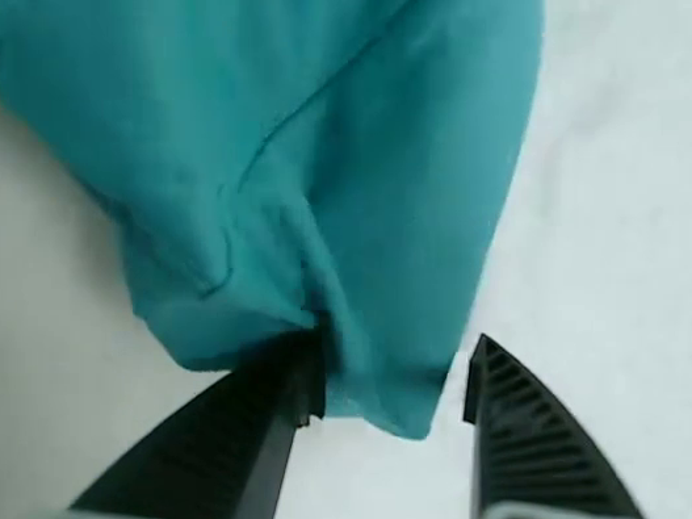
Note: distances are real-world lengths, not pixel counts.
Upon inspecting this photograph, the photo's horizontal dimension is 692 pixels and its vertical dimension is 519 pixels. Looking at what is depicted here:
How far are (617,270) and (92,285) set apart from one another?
0.113 meters

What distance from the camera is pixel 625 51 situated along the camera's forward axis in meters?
0.119

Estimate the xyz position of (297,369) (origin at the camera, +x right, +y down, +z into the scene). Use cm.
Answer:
(-1.0, 2.2, 11.8)

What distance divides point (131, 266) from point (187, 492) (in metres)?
0.053

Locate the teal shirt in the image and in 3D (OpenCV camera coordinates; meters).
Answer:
[317, 151], at (-0.006, -0.022, 0.122)

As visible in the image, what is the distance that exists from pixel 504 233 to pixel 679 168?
38mm

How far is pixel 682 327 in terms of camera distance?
131 millimetres

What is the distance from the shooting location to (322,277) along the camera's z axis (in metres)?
0.122

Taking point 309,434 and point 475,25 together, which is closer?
point 475,25

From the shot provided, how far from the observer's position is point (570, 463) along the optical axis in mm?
89

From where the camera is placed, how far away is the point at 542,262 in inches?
5.01

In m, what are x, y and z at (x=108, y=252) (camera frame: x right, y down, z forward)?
(-0.050, -0.001, 0.126)

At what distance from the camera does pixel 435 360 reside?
12.3 cm

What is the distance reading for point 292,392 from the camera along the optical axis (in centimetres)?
11.4

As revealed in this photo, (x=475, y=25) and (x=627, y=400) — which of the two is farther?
(x=627, y=400)

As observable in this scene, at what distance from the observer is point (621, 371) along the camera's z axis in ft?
0.435
